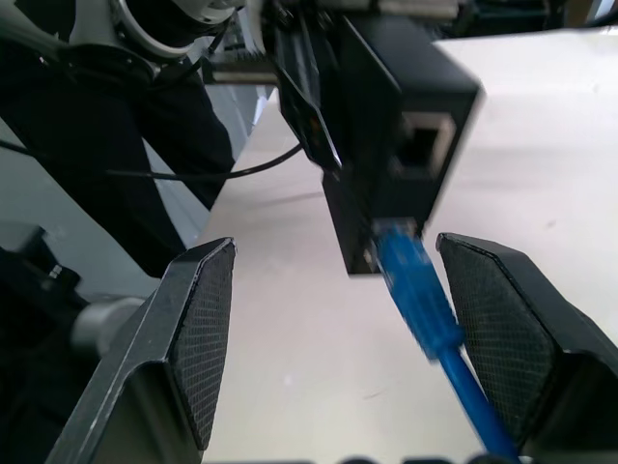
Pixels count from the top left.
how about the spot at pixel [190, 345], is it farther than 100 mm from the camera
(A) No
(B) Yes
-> A
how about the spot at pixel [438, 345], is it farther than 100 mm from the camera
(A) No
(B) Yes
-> A
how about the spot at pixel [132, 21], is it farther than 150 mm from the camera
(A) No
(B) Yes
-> B
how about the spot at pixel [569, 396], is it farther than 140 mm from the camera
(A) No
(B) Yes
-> A
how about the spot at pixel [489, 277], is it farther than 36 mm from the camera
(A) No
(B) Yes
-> B
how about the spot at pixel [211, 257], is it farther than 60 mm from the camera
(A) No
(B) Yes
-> B
